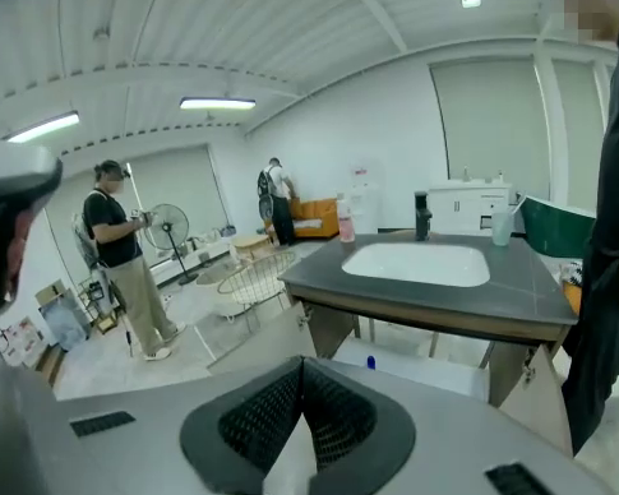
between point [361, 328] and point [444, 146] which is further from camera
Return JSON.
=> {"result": "point [444, 146]"}
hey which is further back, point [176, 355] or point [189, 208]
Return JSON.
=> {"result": "point [189, 208]"}
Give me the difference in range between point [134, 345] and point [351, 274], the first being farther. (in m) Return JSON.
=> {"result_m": 0.91}
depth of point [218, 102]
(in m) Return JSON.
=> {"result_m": 2.18}
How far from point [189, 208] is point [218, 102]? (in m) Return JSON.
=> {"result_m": 2.26}
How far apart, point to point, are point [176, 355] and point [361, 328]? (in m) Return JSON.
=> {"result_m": 1.56}
